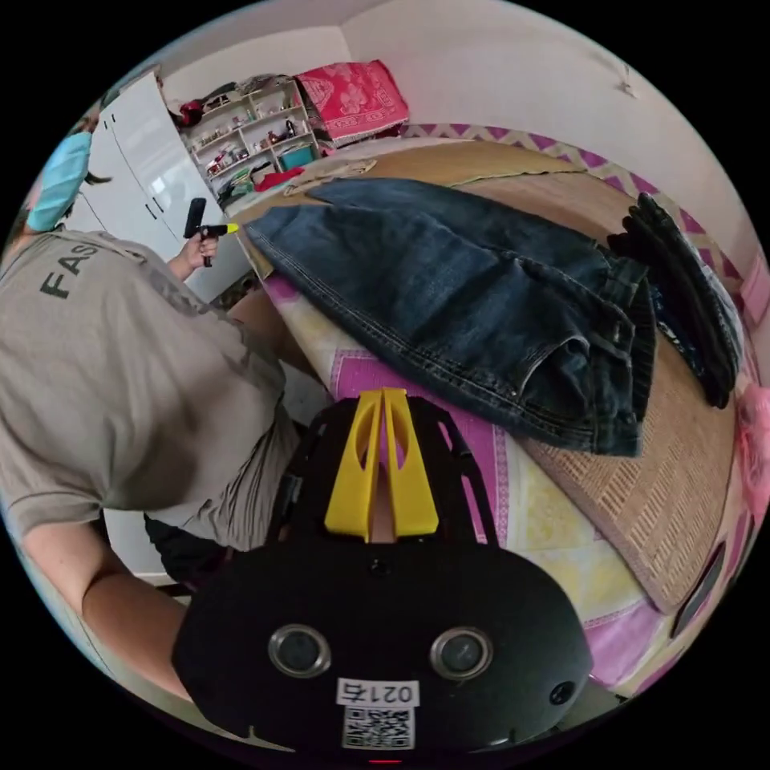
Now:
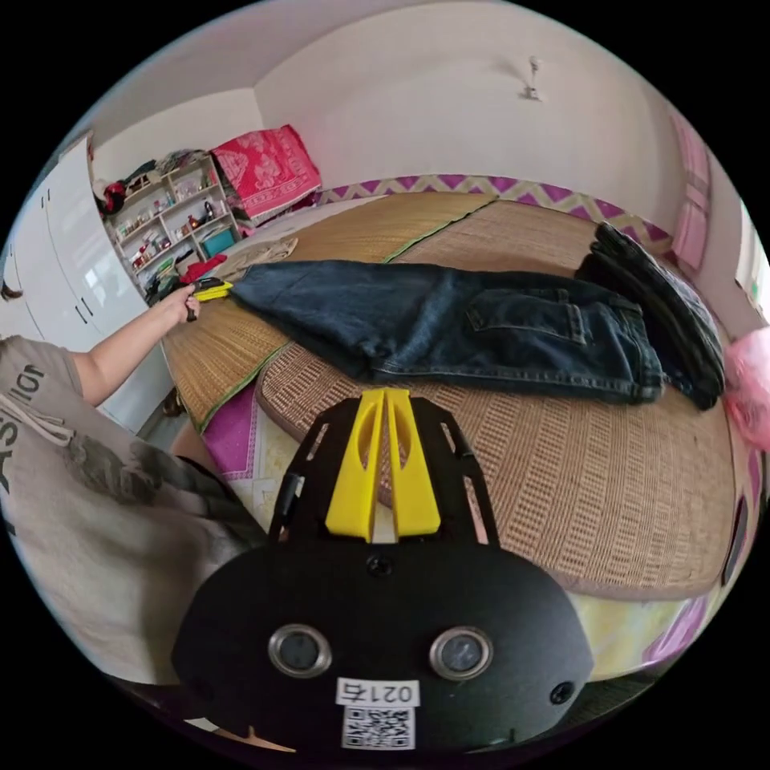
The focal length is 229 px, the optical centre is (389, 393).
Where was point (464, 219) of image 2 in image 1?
[540, 175]
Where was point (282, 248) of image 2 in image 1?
[360, 165]
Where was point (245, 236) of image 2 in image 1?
[324, 155]
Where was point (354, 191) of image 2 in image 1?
[442, 130]
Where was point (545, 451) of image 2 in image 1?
hidden
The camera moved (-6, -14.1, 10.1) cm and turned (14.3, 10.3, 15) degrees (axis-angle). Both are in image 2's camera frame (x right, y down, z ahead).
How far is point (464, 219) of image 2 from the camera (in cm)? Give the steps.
Match in image 1: (540, 175)
Lens distortion: too large to triangulate
Depth: about 90.6 cm
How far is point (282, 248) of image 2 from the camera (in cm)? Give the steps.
Match in image 1: (360, 165)
Lens distortion: too large to triangulate
Depth: about 92.9 cm
